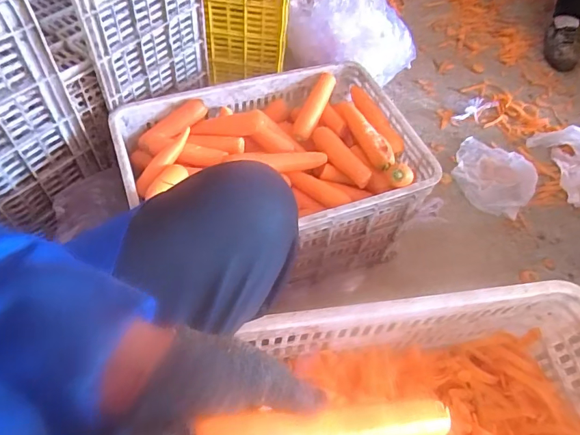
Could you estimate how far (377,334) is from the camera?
630 millimetres

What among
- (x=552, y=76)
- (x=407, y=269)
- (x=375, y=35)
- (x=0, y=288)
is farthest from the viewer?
(x=552, y=76)

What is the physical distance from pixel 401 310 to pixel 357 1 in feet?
2.803

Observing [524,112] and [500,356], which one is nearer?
[500,356]

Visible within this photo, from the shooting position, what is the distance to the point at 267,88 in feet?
2.936

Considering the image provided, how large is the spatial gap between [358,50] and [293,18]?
0.205m

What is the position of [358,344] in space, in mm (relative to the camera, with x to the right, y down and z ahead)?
(101, 187, 653)

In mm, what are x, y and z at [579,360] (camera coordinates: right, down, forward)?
(414, 204, 633)

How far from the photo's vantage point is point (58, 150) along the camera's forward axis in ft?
2.574

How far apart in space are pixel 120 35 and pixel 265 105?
299 mm

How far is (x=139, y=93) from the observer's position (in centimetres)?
85.4

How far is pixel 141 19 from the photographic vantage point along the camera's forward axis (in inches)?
30.58

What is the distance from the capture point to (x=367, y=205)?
73.2 centimetres

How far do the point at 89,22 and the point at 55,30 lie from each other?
0.631 ft

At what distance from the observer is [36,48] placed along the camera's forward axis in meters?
0.659

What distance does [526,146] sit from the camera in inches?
49.51

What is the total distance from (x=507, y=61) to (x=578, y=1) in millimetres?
312

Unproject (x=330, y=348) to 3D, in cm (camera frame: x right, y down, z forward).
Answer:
(6.0, 19.3, 65.4)

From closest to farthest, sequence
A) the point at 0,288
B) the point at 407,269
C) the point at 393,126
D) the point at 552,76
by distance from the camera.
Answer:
the point at 0,288, the point at 393,126, the point at 407,269, the point at 552,76

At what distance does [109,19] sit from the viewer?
72.3cm

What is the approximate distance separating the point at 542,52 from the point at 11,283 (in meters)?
1.685

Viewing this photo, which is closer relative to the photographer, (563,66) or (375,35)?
(375,35)
